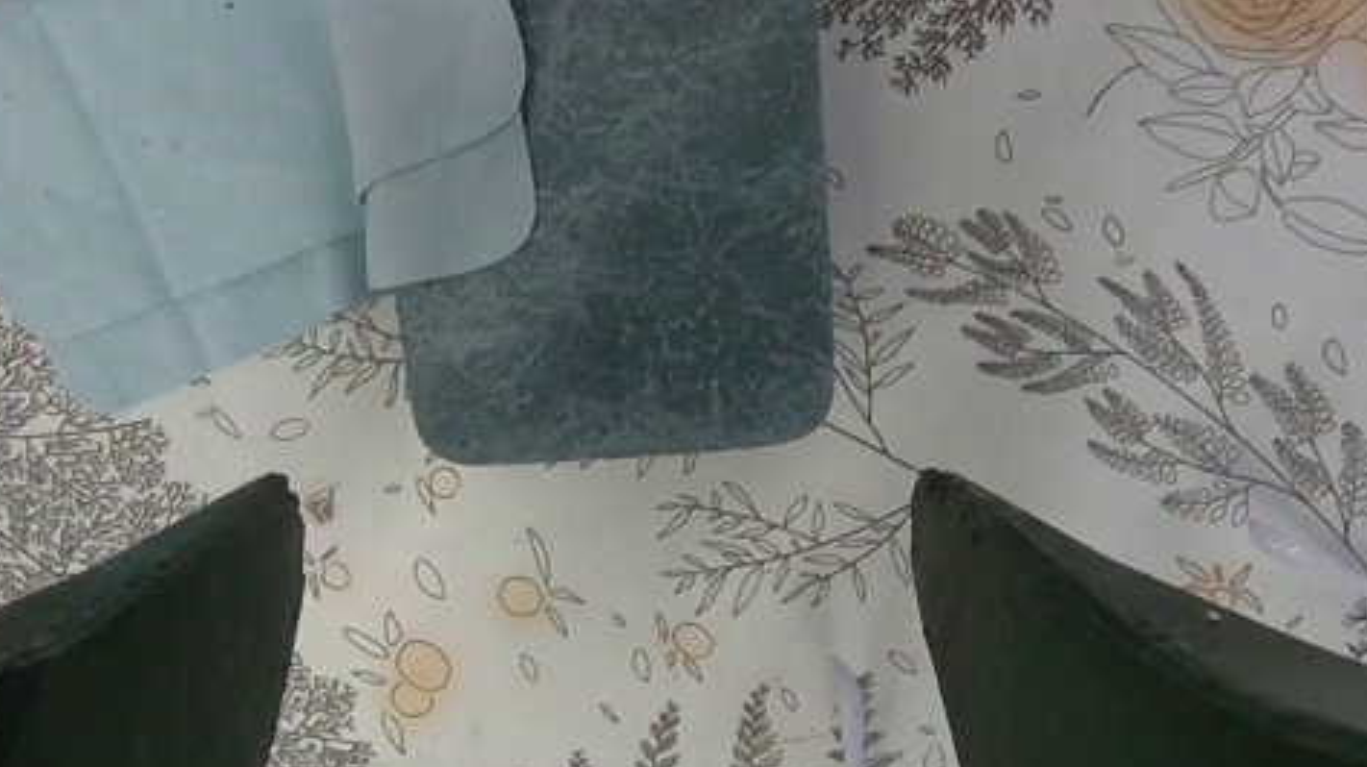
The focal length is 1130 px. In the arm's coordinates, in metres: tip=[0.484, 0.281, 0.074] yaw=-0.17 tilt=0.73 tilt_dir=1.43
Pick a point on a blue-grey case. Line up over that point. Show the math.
Blue-grey case: pixel (604, 56)
Going straight down, the gripper lands at: (607, 458)
Error right in the image ~ 0.001 m
Error up in the image ~ 0.060 m
Image right, in the arm's axes = (cos(yaw), sin(yaw)) = (cos(-0.17), sin(-0.17)) = (0.986, -0.169)
Image up, in the arm's axes = (-sin(yaw), cos(yaw)) = (0.169, 0.986)
Move = error right * image right + error up * image up = 0.001 * (0.986, -0.169) + 0.060 * (0.169, 0.986) = (0.011, 0.059) m
Target = tip + move = (0.484, 0.281) + (0.011, 0.059) = (0.495, 0.340) m
Length of the move = sqrt(0.011**2 + 0.059**2) = 0.060 m
Lined up before moving (within 0.02 m)? 0.060 >= 0.02, so no
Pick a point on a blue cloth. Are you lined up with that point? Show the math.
Blue cloth: pixel (200, 142)
Going straight down, the gripper lands at: (607, 458)
Error right in the image ~ -0.072 m
Error up in the image ~ 0.051 m
Image right, in the arm's axes = (cos(yaw), sin(yaw)) = (cos(-0.17), sin(-0.17)) = (0.986, -0.169)
Image up, in the arm's axes = (-sin(yaw), cos(yaw)) = (0.169, 0.986)
Move = error right * image right + error up * image up = -0.072 * (0.986, -0.169) + 0.051 * (0.169, 0.986) = (-0.062, 0.062) m
Target = tip + move = (0.484, 0.281) + (-0.062, 0.062) = (0.422, 0.343) m
Length of the move = sqrt((-0.062)**2 + 0.062**2) = 0.088 m
Lined up (within 0.02 m)? 0.088 >= 0.02, so no
